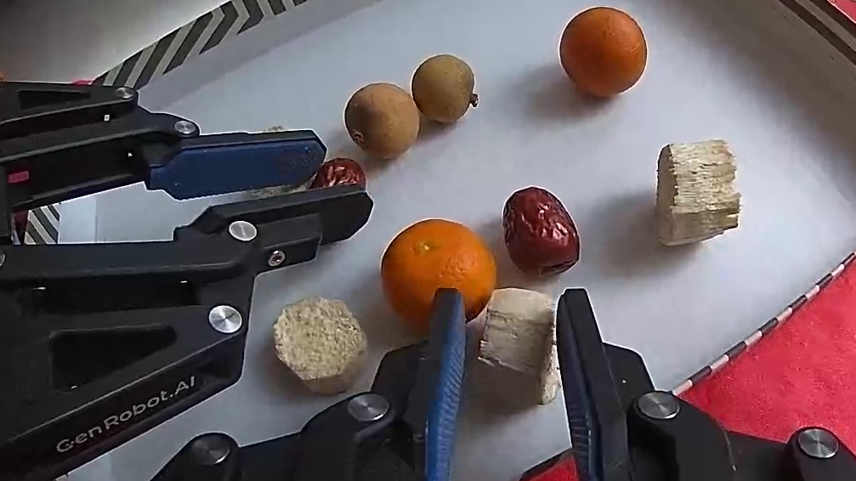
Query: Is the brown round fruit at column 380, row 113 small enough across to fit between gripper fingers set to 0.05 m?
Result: yes
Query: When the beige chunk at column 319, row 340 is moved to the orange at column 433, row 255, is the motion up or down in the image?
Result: up
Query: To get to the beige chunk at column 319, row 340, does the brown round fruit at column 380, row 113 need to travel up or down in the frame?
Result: down
